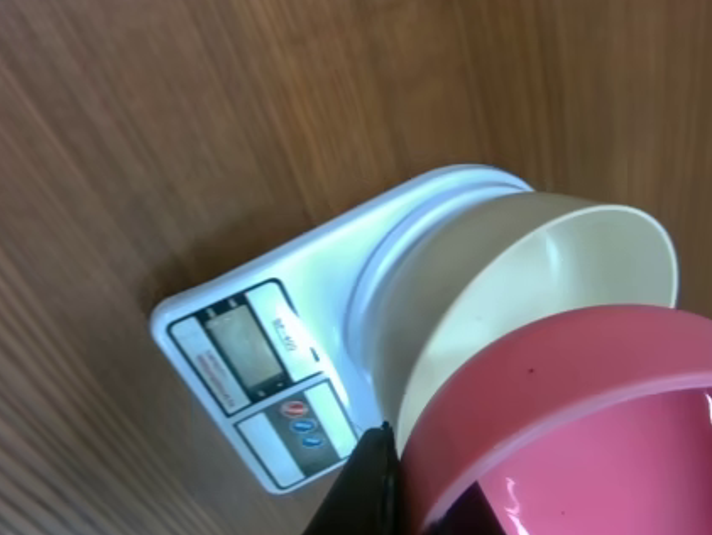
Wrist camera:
1. what depth is the spot at pixel <102, 248> at
Answer in centimeters.
24.7 cm
2. How far back from the lens is the pink scoop at <665, 454> in centimeters?
9.9 cm
3. What depth does the camera see the bowl at <547, 283> at in centimeters?
30.9 cm
4. Please report the distance between the lens and the spot at pixel <327, 518>. Answer in centimeters.
6.5 cm
